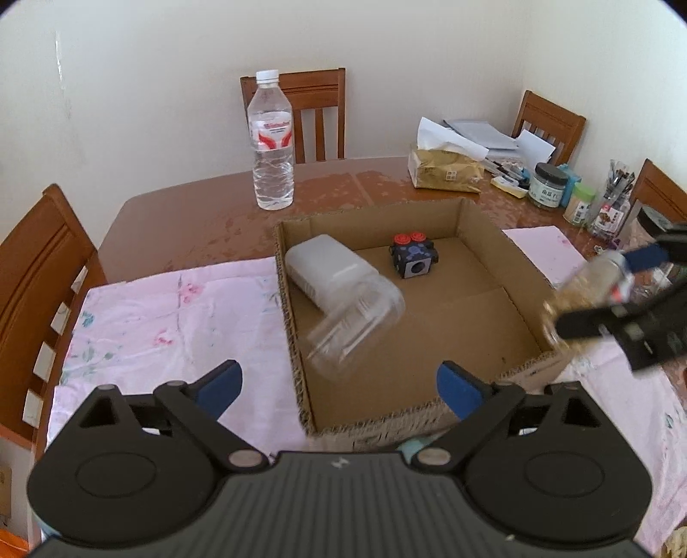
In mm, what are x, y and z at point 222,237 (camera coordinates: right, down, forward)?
(-172, -75, 445)

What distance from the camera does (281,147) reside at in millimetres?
424

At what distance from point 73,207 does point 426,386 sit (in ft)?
5.135

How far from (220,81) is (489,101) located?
1200mm

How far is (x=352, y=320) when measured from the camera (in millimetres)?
263

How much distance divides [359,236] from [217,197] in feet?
0.989

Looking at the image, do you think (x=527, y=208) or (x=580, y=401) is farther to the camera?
(x=527, y=208)

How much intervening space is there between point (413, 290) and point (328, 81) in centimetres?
100.7

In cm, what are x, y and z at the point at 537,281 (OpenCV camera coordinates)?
(20.1, -0.7, 28.1)

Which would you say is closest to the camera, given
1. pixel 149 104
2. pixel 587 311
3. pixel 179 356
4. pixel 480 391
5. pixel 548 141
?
pixel 480 391

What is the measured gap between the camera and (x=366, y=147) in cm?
128.3

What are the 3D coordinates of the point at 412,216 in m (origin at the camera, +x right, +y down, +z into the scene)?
(0.091, -0.089, 0.388)

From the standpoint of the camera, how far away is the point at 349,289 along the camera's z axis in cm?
30.2

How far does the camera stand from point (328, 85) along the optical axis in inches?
39.65

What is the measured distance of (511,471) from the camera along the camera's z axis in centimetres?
5.0

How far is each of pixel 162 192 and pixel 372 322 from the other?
1.772 feet

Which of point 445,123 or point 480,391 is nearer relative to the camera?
point 480,391

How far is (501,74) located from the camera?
1.118m

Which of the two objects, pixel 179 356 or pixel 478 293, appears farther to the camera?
pixel 478 293

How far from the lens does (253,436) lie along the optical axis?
0.794 ft

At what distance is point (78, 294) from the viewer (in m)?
0.356

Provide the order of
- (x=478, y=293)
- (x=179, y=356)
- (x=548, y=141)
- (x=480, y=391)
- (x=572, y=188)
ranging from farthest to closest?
(x=548, y=141) → (x=572, y=188) → (x=478, y=293) → (x=179, y=356) → (x=480, y=391)

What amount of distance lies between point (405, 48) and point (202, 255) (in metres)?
1.176
